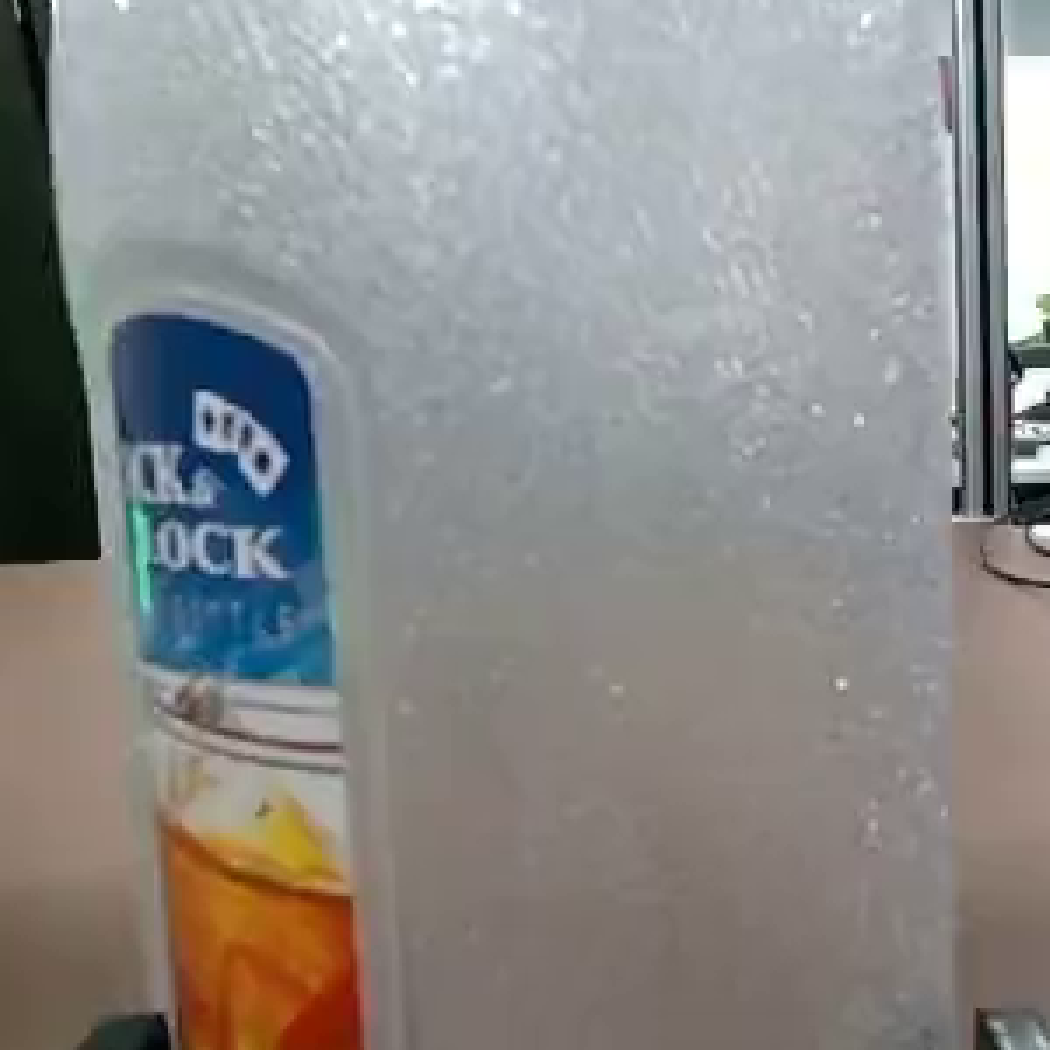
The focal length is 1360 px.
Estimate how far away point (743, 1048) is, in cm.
12.3
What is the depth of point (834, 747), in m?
0.124
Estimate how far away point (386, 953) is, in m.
0.114
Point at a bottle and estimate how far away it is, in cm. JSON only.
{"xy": [505, 197], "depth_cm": 10.7}
